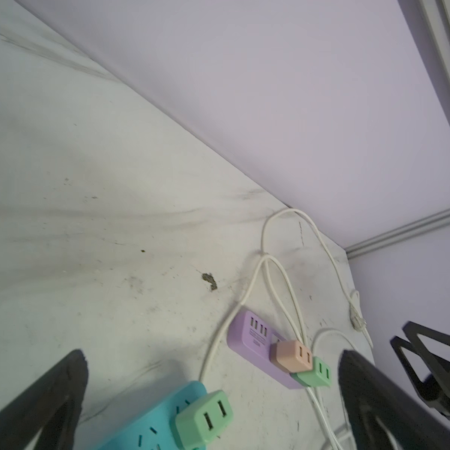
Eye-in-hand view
### For an observer way out past the teal plug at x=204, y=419 and the purple socket strip, facing the camera, which would be the background object, the purple socket strip or the teal plug?
the teal plug

### From the camera's view, which way, left or right, would the purple socket strip need to slide to meet the gripper?
left

### Should a stitched panorama frame go on the right or left edge to reveal more space on the side of the gripper opposite the purple socket strip?
left

